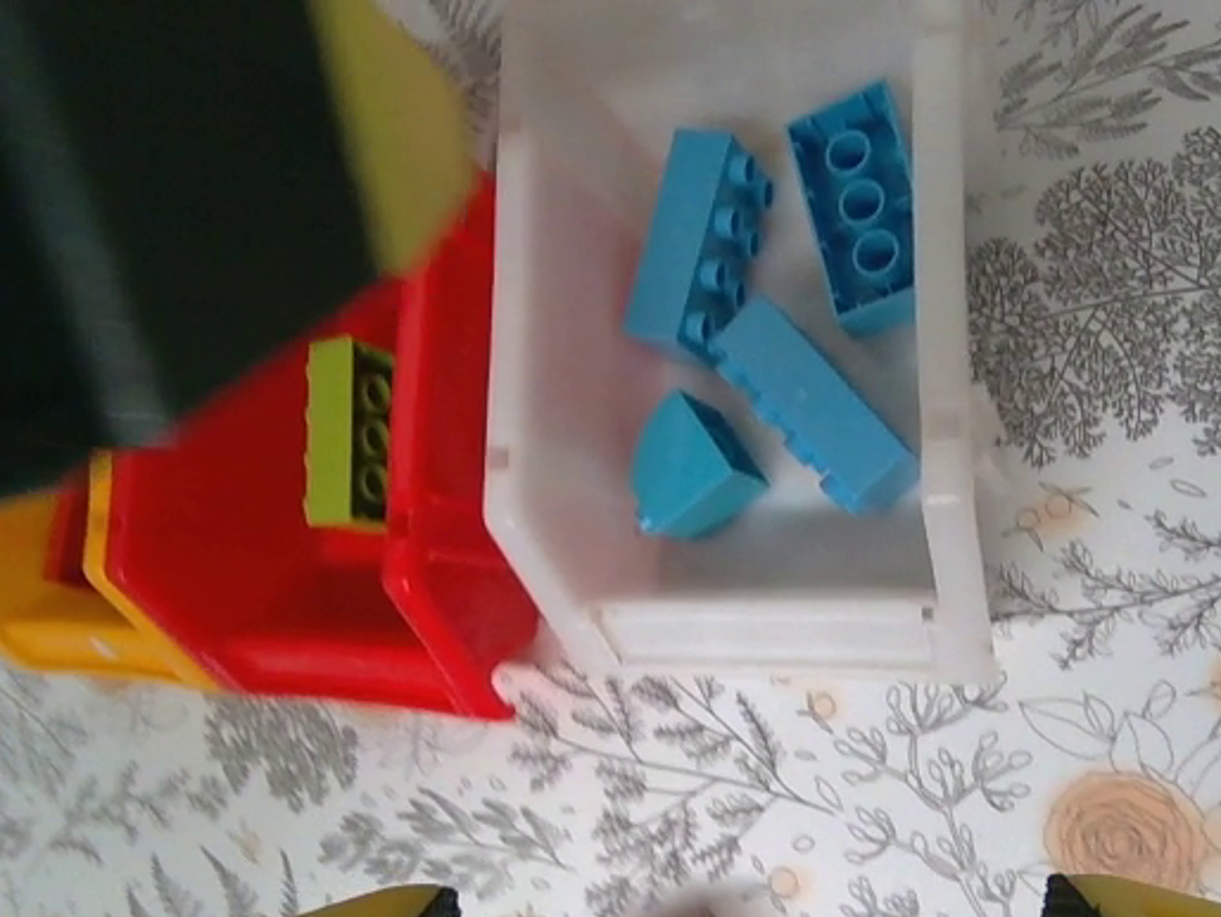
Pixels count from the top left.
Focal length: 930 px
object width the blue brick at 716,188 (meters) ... 0.032
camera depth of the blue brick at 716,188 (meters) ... 0.268
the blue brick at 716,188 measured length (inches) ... 2.5
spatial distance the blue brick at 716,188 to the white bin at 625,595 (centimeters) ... 12.1
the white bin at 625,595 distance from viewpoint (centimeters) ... 27.2
